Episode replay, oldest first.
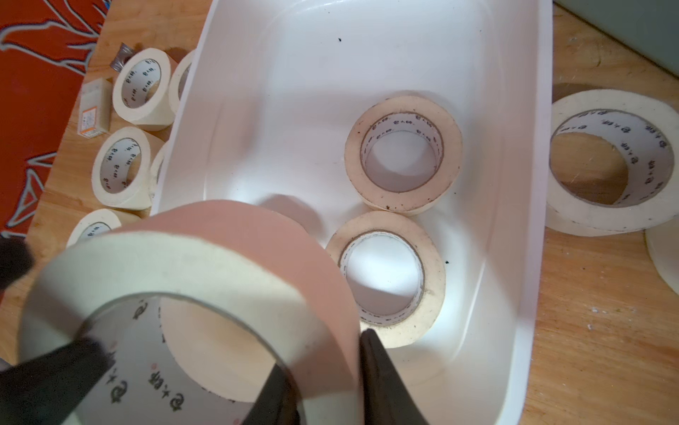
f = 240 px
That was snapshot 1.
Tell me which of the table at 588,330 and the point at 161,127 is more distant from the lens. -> point at 161,127
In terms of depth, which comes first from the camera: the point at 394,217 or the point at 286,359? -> point at 286,359
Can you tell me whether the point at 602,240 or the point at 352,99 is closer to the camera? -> point at 602,240
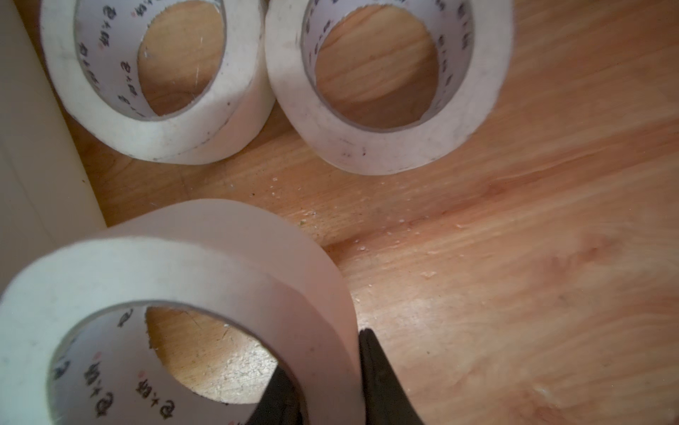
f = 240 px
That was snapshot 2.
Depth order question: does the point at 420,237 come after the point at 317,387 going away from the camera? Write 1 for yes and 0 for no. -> 1
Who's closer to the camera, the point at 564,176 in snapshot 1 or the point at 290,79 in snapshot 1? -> point at 564,176 in snapshot 1
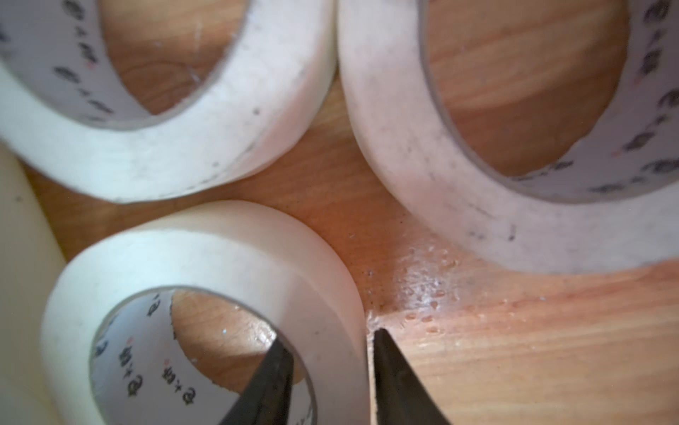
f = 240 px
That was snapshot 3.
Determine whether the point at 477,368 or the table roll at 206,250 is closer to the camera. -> table roll at 206,250
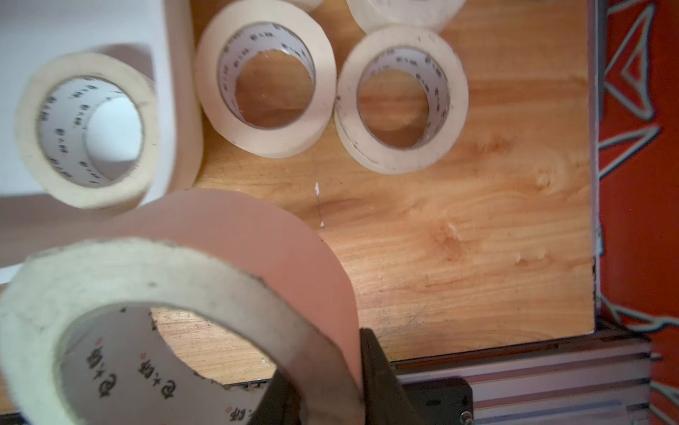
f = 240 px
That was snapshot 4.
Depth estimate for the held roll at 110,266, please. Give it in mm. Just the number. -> 55
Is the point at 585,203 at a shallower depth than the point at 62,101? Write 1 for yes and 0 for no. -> 0
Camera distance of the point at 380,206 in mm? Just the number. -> 246
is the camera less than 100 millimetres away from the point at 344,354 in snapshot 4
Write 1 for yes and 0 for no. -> 1
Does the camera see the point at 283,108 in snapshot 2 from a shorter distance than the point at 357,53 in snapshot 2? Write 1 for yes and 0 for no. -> 1
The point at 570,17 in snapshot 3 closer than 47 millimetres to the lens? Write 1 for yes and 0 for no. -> 0
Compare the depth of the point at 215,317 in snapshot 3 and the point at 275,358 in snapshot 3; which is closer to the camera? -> point at 275,358 in snapshot 3
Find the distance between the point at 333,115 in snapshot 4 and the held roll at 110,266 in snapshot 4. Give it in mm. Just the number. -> 212
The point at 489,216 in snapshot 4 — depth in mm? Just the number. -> 254
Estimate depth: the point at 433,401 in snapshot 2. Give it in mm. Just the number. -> 164
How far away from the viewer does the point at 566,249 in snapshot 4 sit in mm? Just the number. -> 262
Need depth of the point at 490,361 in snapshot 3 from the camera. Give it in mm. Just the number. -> 110
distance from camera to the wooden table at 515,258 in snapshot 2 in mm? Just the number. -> 154
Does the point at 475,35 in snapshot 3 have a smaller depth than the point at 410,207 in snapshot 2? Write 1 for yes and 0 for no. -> 1
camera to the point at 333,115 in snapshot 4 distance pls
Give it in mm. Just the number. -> 236
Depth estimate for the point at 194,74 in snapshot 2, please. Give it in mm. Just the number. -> 156
